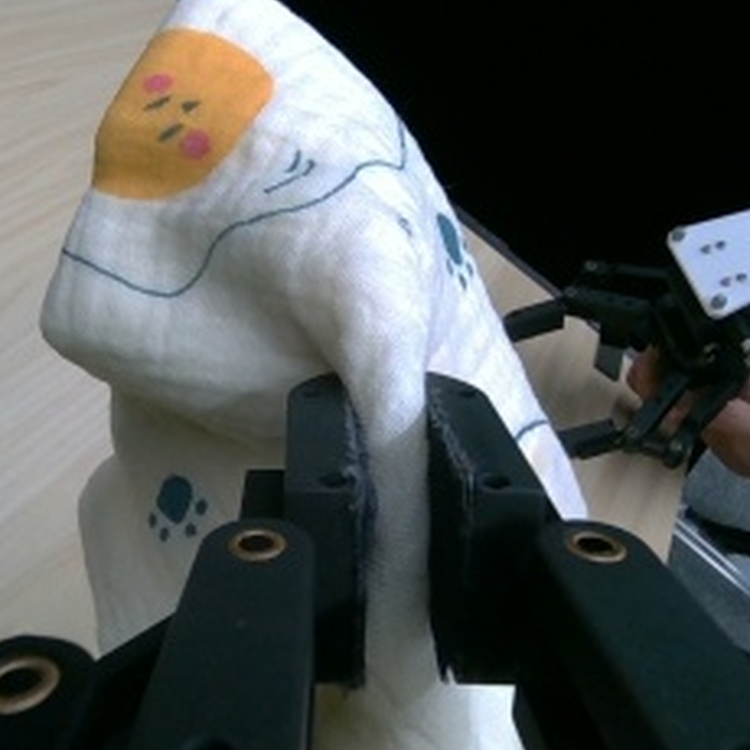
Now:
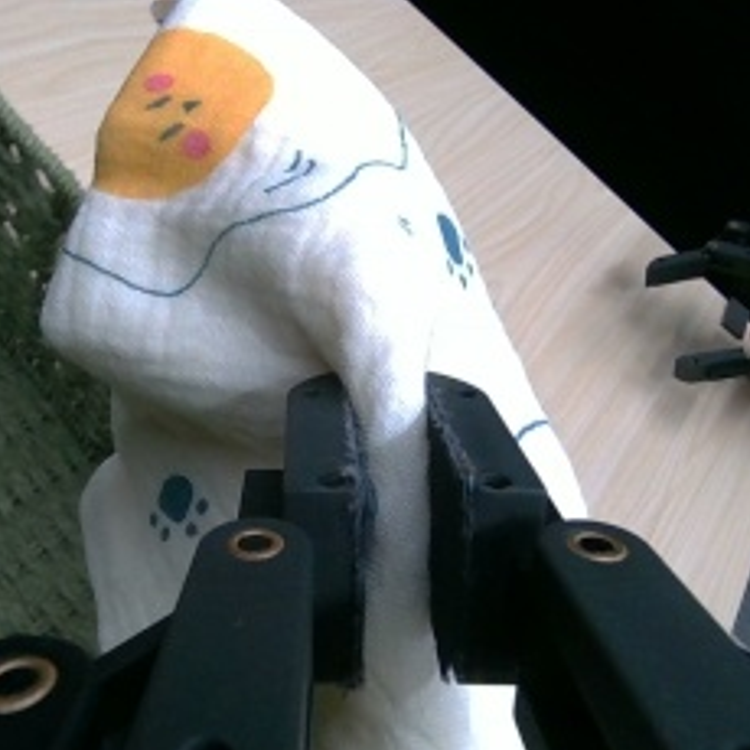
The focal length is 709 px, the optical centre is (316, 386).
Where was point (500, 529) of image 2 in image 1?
on the gripper
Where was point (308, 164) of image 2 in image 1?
moved
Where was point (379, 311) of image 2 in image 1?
moved
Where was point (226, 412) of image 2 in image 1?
moved
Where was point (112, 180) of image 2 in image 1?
moved
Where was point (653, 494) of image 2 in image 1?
hidden
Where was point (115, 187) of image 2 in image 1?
moved
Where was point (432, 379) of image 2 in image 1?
moved
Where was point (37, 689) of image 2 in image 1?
on the gripper
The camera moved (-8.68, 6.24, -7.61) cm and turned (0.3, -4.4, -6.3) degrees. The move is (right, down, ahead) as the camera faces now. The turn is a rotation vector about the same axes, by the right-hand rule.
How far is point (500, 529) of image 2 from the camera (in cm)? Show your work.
In image 1: it moves with the camera, so can't triangulate
Depth by eye ≈ 7.7 cm
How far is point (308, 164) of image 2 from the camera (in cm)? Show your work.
In image 1: it moved, so can't triangulate
Depth by eye ≈ 11.7 cm
